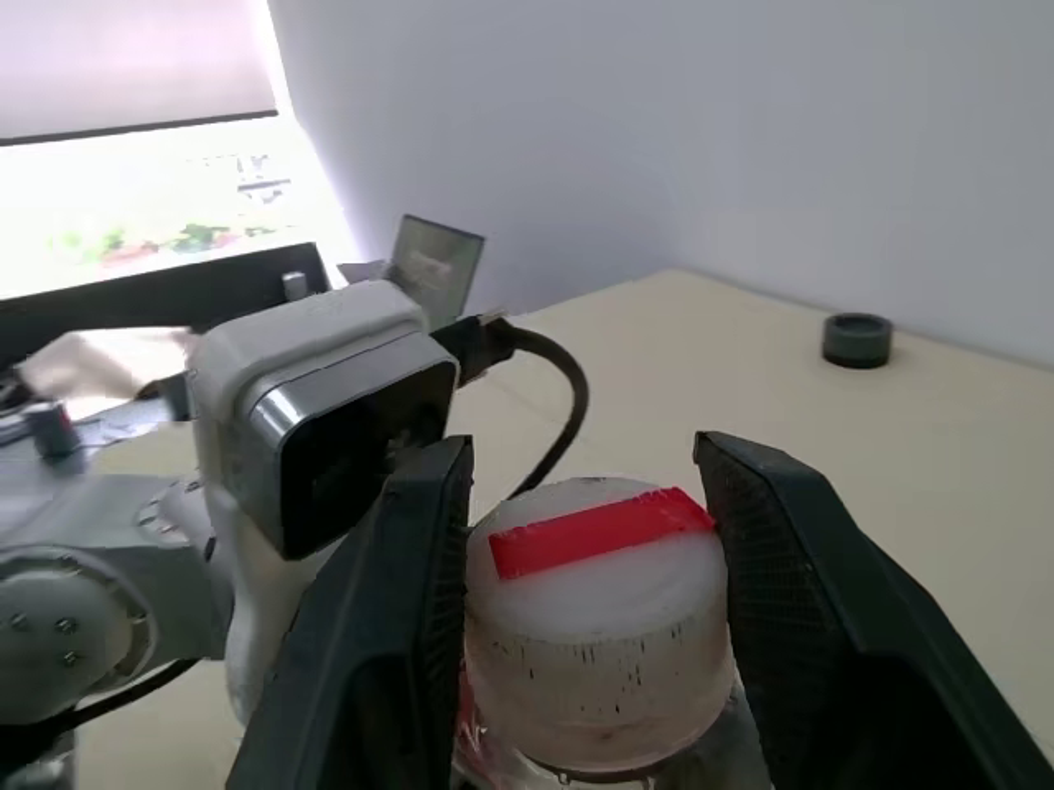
Tip to tip, the red label strip measures about 3.1 cm.
In this image, the depth of the red label strip is roughly 9.0 cm.
The z-distance from the camera to the white cap is 8.0 cm.
